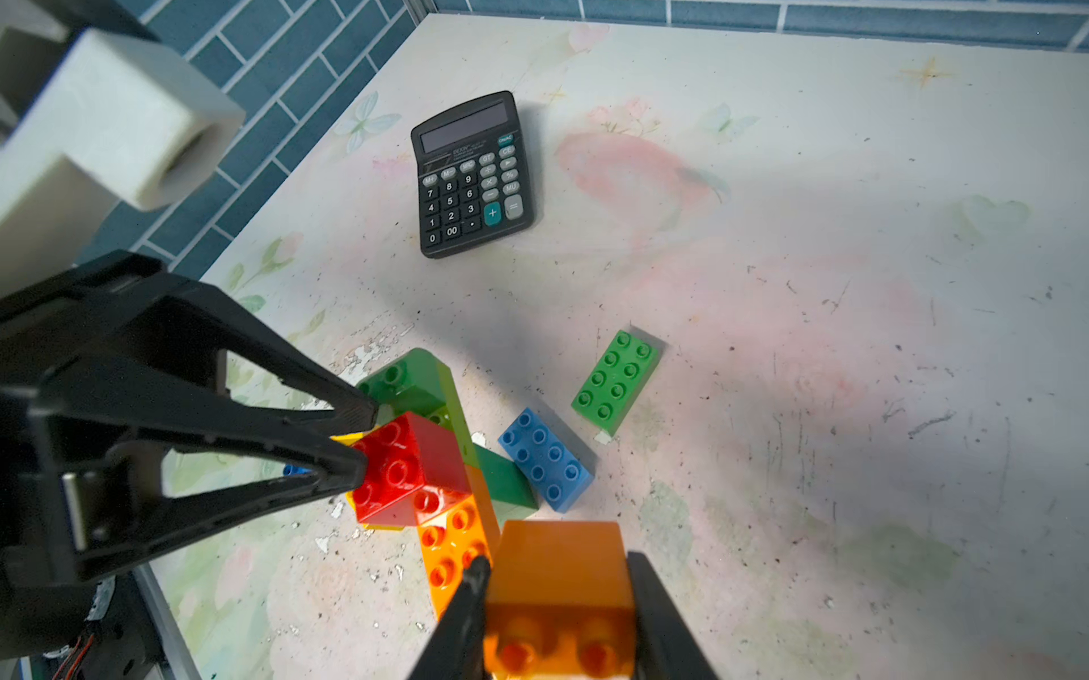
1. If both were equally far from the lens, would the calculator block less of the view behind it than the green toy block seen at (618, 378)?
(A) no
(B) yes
A
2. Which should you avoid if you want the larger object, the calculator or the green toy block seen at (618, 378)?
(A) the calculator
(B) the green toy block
B
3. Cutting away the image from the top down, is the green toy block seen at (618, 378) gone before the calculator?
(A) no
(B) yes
A
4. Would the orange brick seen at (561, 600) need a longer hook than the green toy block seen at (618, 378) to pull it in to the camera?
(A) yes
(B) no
B
